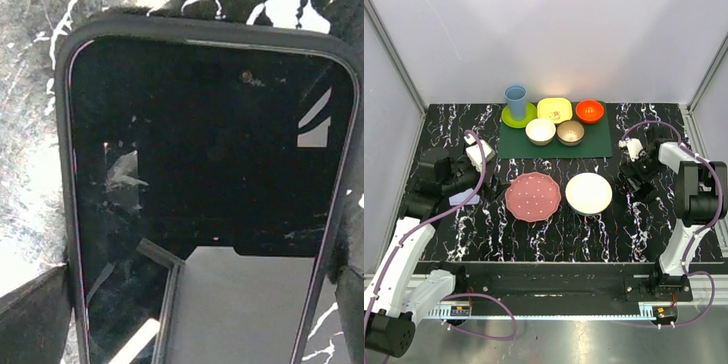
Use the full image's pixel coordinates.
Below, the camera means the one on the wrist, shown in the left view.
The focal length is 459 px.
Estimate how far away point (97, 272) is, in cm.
13.7
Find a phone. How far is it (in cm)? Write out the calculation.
Location: (203, 232)
Edges: (65, 216), (333, 242)
Span in pixels = √((333 − 65)² + (242 − 216)²) = 269 px
Physical span ≈ 7.6 cm
Depth = focal length × physical span / span in pixels = 459 × 7.6 / 269 = 13.0 cm
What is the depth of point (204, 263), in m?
0.135
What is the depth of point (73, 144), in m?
0.117
